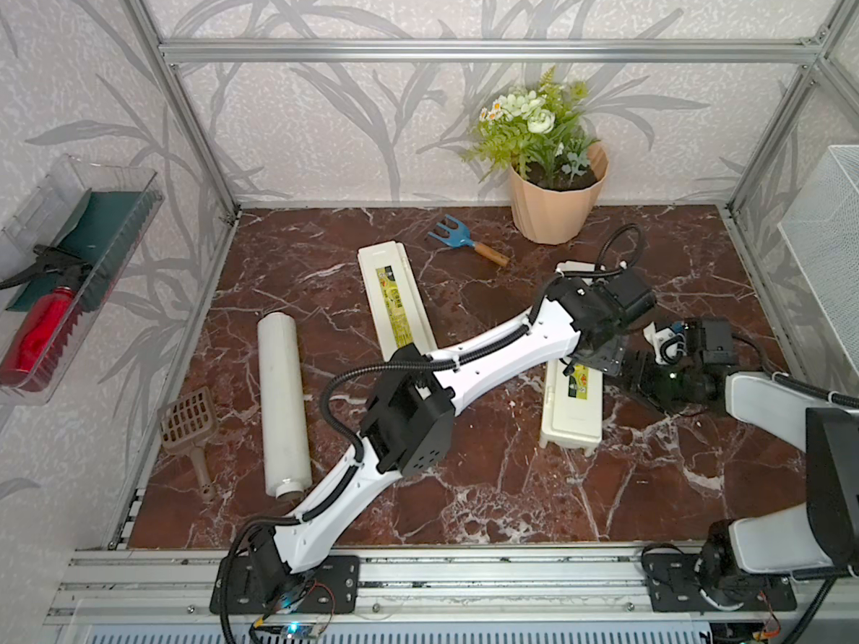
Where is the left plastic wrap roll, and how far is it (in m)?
(283, 401), 0.883 m
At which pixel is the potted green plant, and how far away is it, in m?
(558, 182), 1.111 m
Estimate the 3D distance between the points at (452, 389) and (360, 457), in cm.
14.6
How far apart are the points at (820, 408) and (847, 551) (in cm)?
11.6
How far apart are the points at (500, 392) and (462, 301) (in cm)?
20.4
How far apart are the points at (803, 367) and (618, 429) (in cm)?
42.4
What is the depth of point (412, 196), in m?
1.257
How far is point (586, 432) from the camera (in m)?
0.812
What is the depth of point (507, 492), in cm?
83.3
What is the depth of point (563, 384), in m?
0.860
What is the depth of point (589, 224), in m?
1.191
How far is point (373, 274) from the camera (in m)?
1.000
